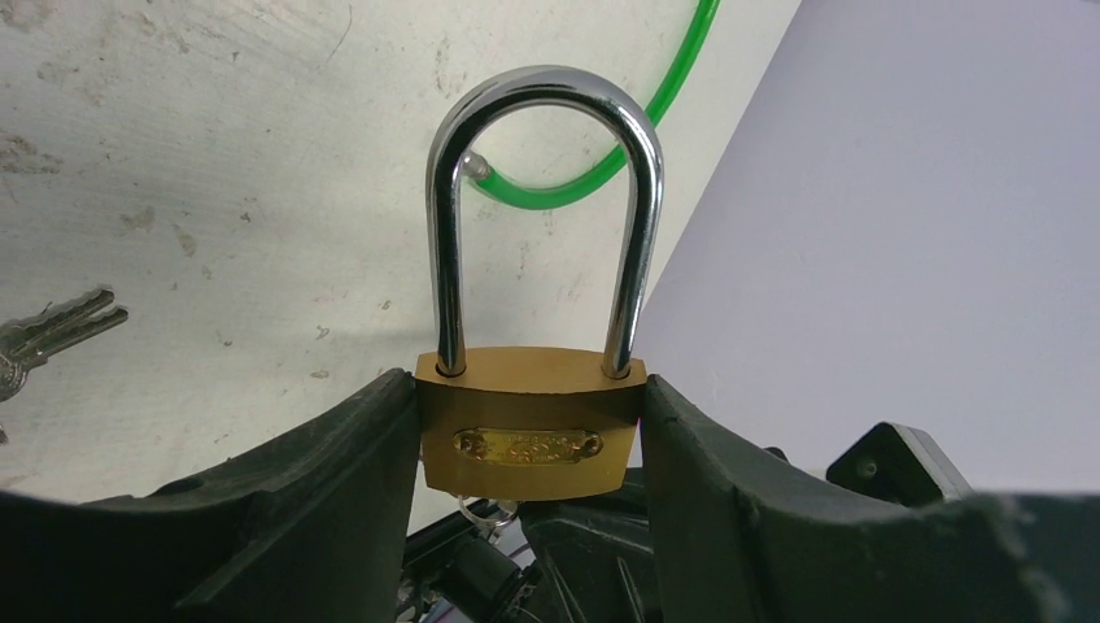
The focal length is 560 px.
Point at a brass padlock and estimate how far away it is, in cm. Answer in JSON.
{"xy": [528, 408], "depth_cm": 12.4}
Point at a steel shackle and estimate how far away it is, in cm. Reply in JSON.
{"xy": [524, 87], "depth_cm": 10.2}
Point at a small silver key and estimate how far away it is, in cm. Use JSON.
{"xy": [39, 336], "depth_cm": 15.3}
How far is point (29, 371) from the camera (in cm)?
15.6
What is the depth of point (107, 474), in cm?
19.1
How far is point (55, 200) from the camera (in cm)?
14.2
